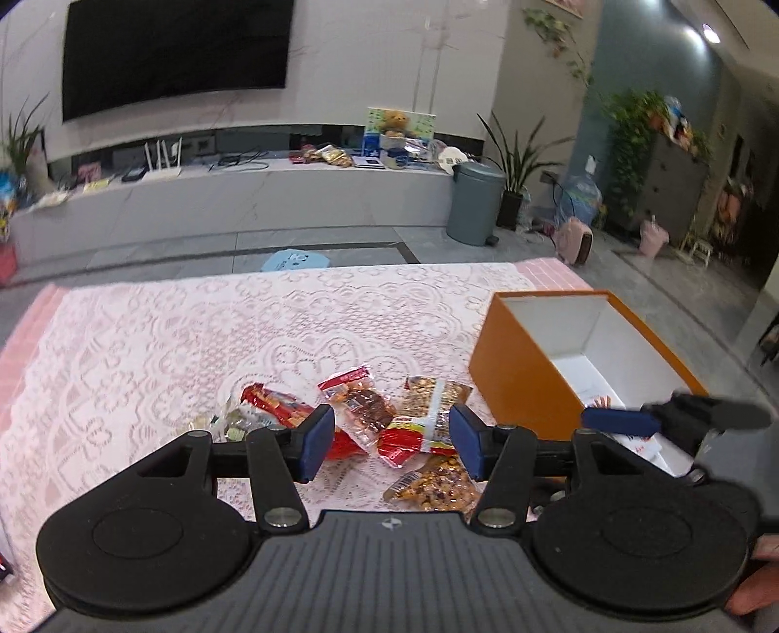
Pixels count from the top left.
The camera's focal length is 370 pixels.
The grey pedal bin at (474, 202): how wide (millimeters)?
242
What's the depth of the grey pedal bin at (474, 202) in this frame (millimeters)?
1674
